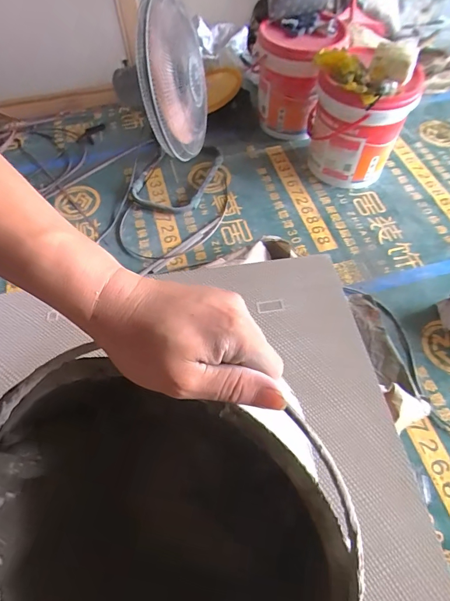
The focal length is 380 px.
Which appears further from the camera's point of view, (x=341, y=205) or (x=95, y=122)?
(x=95, y=122)

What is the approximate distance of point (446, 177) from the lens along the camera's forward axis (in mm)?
1510

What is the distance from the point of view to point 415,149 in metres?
1.59

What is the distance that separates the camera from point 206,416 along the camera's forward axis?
0.48m

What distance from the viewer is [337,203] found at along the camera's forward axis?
55.72 inches

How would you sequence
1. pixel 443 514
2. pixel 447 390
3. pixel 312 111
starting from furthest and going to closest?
pixel 312 111 > pixel 447 390 > pixel 443 514

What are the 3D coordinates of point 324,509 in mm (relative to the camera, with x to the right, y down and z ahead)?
(63, 132, 239)

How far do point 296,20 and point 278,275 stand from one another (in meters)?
1.32

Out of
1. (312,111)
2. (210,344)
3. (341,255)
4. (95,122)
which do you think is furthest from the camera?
(95,122)

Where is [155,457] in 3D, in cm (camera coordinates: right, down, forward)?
(-8.7, 19.7, 47.4)

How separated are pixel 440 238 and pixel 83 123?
1.44 m

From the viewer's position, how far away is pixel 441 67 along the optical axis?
1853 mm

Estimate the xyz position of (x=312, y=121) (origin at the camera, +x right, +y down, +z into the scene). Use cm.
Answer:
(32.5, -66.7, 140.4)

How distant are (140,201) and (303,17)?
105.7cm

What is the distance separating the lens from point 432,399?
3.180ft

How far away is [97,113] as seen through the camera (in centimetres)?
159.1

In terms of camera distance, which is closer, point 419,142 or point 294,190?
point 294,190

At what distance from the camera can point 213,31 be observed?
1747 mm

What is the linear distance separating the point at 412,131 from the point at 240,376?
1770 millimetres

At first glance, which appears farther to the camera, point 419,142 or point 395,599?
point 419,142

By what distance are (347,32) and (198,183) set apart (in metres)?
0.83

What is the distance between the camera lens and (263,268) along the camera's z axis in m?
0.77

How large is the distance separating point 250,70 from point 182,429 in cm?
169.4
